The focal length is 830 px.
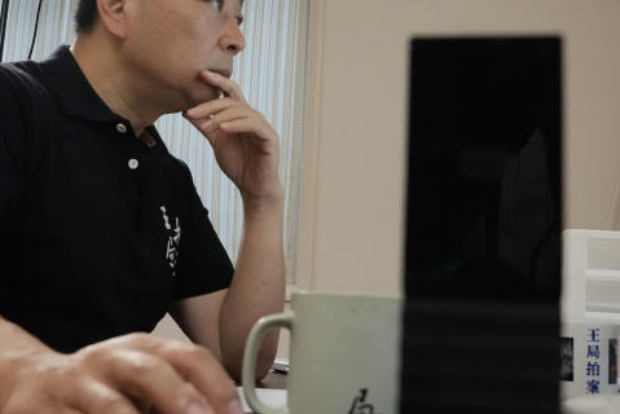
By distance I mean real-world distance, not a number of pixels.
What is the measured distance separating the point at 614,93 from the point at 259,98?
1.20 m

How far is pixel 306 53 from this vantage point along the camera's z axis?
293 cm

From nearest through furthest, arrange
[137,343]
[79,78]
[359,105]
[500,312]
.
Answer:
[500,312] < [137,343] < [79,78] < [359,105]

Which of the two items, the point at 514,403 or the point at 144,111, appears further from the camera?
the point at 144,111

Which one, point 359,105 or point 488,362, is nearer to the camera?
point 488,362

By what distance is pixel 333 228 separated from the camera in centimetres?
283

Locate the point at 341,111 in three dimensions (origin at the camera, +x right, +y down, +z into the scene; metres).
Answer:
(0.11, -0.33, 2.86)

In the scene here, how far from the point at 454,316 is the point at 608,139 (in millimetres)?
2602

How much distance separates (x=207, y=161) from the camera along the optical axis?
9.73ft

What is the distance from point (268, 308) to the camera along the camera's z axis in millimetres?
1405

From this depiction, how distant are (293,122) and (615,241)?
1.55 metres

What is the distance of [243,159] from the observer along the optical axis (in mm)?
1467

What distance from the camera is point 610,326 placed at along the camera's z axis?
47.8 inches

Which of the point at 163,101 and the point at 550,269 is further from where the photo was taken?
the point at 163,101

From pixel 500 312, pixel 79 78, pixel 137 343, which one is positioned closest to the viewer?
pixel 500 312

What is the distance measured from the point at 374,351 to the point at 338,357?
0.02 meters

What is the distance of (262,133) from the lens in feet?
4.60

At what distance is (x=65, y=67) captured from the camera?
1244 millimetres

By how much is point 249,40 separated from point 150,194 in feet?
6.07

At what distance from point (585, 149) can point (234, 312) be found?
1675 mm

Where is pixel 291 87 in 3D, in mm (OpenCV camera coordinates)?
(-65, -428, 2917)

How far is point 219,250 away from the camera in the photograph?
1.52 meters

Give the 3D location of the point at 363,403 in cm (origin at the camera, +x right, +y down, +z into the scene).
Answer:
(3, 13, 55)
